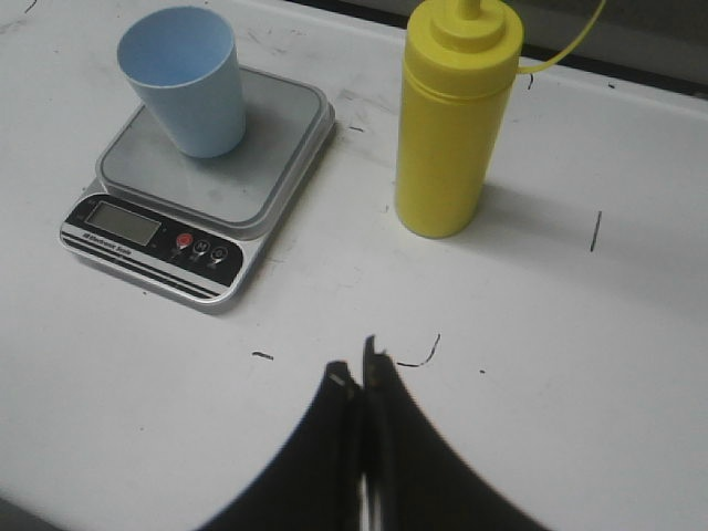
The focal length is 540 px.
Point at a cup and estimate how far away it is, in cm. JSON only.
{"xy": [178, 60], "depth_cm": 38.5}
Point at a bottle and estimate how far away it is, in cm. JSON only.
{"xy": [462, 43], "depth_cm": 27.3}
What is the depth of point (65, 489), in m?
0.334
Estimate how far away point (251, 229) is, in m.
0.384
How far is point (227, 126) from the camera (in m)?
0.384
